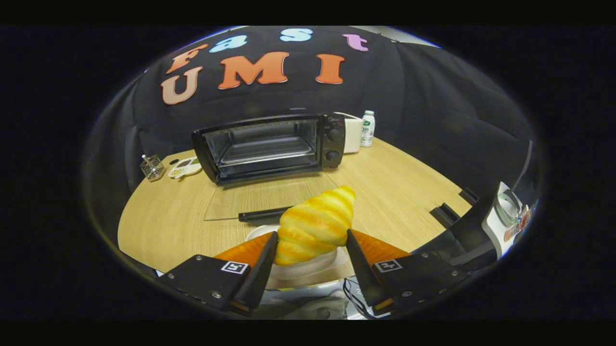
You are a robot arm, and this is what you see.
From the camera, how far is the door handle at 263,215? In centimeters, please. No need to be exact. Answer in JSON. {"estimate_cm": 24}
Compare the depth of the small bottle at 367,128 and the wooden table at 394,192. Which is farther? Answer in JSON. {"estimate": "small bottle"}
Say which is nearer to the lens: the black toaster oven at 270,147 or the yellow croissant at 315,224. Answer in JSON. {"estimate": "yellow croissant"}
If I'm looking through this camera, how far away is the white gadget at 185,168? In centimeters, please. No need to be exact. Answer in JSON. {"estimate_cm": 46}
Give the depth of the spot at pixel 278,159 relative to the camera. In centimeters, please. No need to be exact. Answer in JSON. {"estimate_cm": 39}
